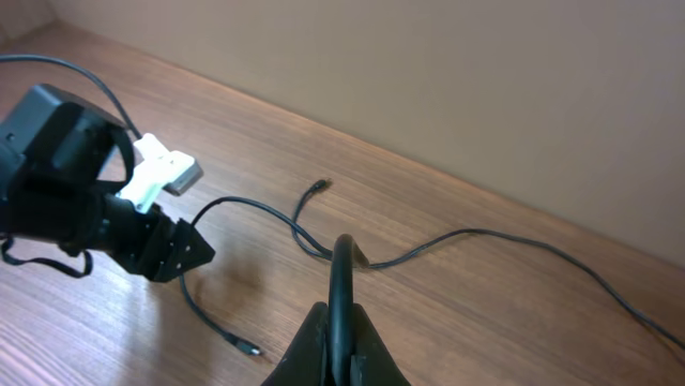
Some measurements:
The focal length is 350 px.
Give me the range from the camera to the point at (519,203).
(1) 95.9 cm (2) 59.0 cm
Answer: (2) 59.0 cm
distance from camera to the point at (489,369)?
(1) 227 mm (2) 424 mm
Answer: (2) 424 mm
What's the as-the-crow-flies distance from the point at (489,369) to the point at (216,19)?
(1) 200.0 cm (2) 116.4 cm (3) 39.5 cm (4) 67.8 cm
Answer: (4) 67.8 cm
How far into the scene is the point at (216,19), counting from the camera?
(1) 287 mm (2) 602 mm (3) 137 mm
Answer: (2) 602 mm
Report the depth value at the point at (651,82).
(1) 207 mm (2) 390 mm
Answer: (2) 390 mm
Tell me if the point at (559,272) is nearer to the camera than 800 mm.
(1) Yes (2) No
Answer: (1) Yes
